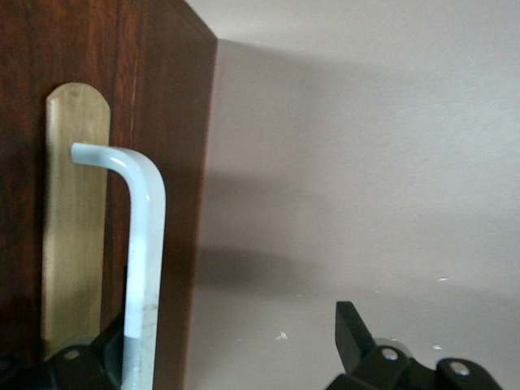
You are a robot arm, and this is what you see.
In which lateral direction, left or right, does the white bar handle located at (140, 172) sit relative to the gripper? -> That's left.
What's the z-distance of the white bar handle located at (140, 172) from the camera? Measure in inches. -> The white bar handle located at (140, 172) sits about 4.3 inches away.
